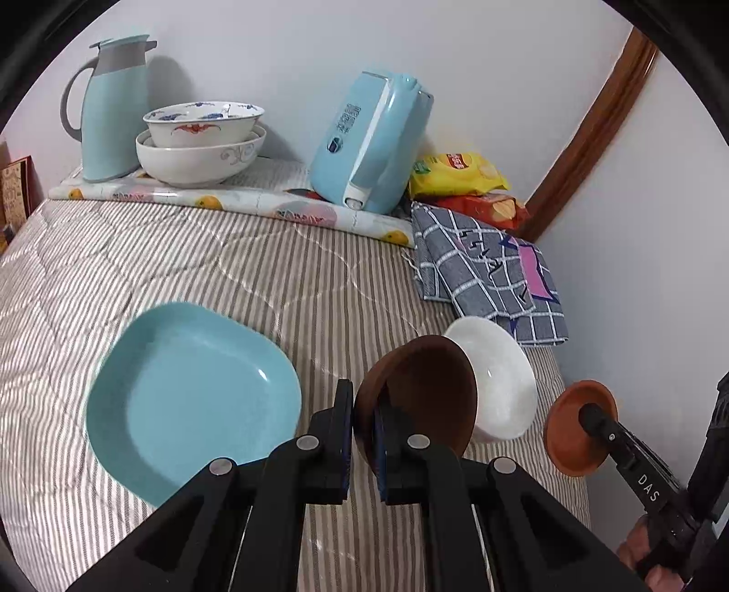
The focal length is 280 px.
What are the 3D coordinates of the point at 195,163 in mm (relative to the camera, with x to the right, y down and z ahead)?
(-192, -178, 249)

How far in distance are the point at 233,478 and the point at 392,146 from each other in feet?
0.992

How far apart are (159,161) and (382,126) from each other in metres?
0.261

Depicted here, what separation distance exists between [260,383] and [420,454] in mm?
154

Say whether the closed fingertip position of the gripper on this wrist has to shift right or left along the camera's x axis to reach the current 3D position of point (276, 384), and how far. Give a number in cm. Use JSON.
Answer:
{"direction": "left", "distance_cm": 6.0}

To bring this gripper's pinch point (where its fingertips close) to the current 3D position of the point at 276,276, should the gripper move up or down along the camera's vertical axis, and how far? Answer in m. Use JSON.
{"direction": "up", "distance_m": 0.076}

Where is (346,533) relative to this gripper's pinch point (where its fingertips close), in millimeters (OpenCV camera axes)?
(-10, 127, 32)

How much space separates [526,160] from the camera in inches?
17.95

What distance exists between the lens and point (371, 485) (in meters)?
0.191

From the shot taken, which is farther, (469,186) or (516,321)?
(469,186)

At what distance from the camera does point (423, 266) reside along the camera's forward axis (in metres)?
0.329

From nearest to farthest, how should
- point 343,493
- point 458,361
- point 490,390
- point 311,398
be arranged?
point 343,493
point 458,361
point 311,398
point 490,390

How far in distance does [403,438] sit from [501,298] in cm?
32.0

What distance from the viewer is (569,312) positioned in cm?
46.6

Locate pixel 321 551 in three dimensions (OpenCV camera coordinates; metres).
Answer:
(-0.028, 0.171, 0.149)

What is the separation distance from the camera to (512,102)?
1.158 ft

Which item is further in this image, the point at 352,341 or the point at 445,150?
the point at 445,150

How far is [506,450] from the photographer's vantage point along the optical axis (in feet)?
0.819

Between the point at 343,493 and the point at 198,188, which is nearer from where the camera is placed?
the point at 343,493

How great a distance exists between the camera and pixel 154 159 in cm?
22.5

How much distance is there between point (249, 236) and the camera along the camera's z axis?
0.297 m

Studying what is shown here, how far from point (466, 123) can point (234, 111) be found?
0.406 metres

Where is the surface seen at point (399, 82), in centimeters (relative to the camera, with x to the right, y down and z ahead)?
(4.2, -24.7, 21.7)

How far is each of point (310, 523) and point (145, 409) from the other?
145mm

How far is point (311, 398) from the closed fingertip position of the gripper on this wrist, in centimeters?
10.3

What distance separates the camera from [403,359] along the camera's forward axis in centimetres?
11.4

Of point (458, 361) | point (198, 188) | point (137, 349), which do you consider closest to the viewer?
point (458, 361)
